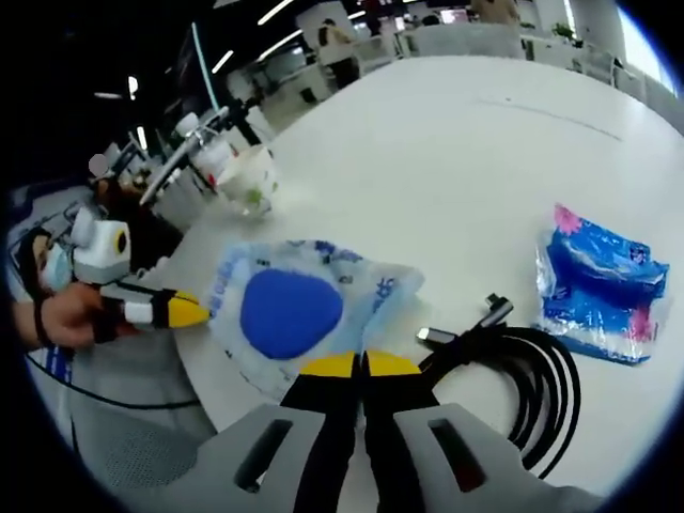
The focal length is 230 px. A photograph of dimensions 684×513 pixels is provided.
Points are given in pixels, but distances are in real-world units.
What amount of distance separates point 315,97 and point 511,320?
4477mm

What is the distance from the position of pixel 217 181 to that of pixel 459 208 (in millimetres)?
268

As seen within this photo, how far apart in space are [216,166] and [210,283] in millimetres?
156

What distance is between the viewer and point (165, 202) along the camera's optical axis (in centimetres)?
116.4

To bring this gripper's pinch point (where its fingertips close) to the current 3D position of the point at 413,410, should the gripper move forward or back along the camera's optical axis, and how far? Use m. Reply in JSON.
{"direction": "back", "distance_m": 0.070}

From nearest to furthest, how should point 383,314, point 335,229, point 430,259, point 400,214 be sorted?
point 383,314 → point 430,259 → point 400,214 → point 335,229

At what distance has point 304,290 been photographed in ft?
0.557

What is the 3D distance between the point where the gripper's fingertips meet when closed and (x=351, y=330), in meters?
0.016

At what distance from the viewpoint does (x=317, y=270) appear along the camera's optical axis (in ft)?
0.596

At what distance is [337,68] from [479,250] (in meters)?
3.497

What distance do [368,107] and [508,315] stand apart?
0.454m

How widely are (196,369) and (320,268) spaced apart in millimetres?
190

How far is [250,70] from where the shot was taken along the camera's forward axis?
3092 mm

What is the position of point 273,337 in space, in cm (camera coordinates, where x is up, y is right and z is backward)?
(-6.6, -6.0, -15.6)

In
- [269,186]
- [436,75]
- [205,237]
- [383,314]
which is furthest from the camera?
[436,75]

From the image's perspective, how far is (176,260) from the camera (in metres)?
0.358

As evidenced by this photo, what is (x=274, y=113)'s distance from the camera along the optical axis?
3725 mm

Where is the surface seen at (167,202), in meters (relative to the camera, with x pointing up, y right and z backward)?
(0.336, -1.300, -1.169)

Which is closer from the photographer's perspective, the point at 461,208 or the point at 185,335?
the point at 461,208

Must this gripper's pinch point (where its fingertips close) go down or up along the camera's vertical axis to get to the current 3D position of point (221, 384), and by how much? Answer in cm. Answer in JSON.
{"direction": "down", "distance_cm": 7.2}

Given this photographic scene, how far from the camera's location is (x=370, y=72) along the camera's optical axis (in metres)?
2.235

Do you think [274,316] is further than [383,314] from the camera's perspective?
Yes

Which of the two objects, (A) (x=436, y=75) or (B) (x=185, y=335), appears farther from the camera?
(A) (x=436, y=75)

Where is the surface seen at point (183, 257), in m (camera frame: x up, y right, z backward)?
(-0.013, -0.327, -0.348)

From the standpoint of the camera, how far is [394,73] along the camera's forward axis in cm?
57.5

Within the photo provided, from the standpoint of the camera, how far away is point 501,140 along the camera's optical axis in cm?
20.8

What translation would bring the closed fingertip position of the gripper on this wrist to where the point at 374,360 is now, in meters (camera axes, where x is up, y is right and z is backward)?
(0.006, -0.002, 0.035)
